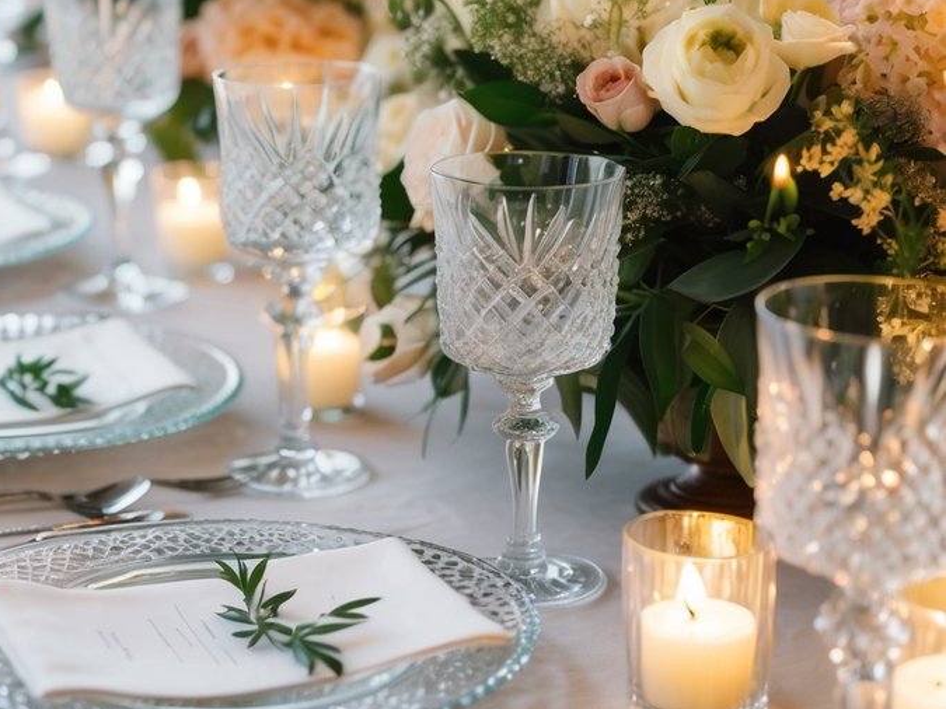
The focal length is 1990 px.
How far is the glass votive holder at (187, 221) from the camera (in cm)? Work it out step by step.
Edges: (183, 160), (200, 277)
Real size ≈ 10.2 cm
Size in pixels = √((200 − 183)² + (277 − 160)²) = 118 px
Distance from the camera = focal length × real size / size in pixels = 1990 × 10.2 / 118 = 172.0 cm
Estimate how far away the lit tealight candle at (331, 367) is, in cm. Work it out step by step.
Edges: (339, 307), (339, 413)
Real size ≈ 7.4 cm
Size in pixels = 413 − 307 = 106 px
Distance from the camera = focal length × real size / size in pixels = 1990 × 7.4 / 106 = 138.9 cm
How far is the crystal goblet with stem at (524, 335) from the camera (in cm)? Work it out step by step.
Edges: (536, 152), (536, 601)
Real size ≈ 23.2 cm
Size in pixels = 601 − 152 = 449 px
Distance from the camera = focal length × real size / size in pixels = 1990 × 23.2 / 449 = 102.8 cm
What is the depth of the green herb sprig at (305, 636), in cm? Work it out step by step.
Edges: (216, 561), (368, 614)
Real size ≈ 7.6 cm
Size in pixels = √((368 − 216)² + (614 − 561)²) = 161 px
Distance from the camera = focal length × real size / size in pixels = 1990 × 7.6 / 161 = 93.9 cm
